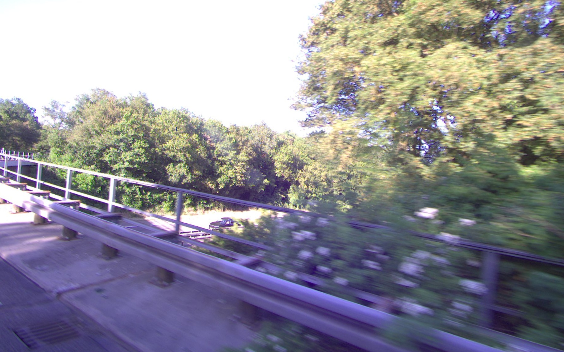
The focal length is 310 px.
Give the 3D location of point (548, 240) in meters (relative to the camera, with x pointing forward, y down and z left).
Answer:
(2.51, 0.51, -2.20)

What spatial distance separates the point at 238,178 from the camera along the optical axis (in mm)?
53509

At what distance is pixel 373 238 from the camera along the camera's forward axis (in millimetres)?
3435

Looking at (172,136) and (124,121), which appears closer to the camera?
(124,121)

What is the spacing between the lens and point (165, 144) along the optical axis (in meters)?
49.5

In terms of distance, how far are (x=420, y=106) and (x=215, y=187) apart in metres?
50.6

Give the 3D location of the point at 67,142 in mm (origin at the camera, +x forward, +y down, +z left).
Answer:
(45417, -4601, 30676)

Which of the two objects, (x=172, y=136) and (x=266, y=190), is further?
(x=266, y=190)

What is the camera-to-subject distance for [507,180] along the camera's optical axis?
463 centimetres

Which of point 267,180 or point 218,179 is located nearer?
point 218,179

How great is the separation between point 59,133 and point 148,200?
47.8 ft

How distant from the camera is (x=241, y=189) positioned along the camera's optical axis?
2338 inches

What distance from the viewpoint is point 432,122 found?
31.0 ft

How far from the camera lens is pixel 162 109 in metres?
60.6

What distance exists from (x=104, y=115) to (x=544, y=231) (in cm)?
5069

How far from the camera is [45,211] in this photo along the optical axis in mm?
5174

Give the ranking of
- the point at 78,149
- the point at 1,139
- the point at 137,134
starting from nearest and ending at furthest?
the point at 78,149, the point at 137,134, the point at 1,139

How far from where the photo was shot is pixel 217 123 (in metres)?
57.0

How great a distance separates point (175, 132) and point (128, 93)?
23010 mm

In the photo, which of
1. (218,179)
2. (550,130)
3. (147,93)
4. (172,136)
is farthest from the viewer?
(147,93)

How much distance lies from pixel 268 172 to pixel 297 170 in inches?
306

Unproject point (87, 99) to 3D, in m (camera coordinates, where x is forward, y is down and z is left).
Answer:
(45.92, -10.68, 28.19)

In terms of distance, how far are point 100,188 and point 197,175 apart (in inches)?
608
